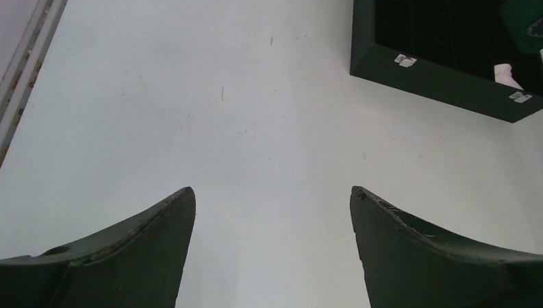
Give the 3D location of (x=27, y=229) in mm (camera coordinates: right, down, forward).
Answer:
(-273, 84, 327)

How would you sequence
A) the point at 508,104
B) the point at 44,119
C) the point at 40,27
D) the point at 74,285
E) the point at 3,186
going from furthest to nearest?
the point at 508,104
the point at 40,27
the point at 44,119
the point at 3,186
the point at 74,285

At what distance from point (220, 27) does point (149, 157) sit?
0.253m

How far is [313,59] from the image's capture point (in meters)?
0.512

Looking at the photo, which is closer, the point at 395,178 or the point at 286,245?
the point at 286,245

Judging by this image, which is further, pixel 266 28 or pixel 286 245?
pixel 266 28

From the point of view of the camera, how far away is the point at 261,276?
36.1cm

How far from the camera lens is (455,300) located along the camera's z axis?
0.205ft

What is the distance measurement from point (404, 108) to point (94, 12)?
52.6cm

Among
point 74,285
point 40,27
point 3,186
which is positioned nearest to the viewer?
point 74,285

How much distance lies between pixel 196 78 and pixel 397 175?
345 mm

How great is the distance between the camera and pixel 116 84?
416mm

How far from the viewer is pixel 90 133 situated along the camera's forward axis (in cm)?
38.2

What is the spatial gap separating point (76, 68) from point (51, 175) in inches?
6.17

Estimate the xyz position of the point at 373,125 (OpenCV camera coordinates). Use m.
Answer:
(0.169, -0.048, 0.486)

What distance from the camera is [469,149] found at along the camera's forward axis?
51.4 cm

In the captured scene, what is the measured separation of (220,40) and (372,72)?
0.259 meters

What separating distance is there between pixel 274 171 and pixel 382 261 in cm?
31.5

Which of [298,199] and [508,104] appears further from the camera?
[508,104]

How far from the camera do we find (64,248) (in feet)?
0.257

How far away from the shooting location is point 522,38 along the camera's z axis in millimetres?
408

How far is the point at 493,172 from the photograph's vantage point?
19.88 inches

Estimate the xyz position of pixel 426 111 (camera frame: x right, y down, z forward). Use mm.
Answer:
(278, -76, 524)
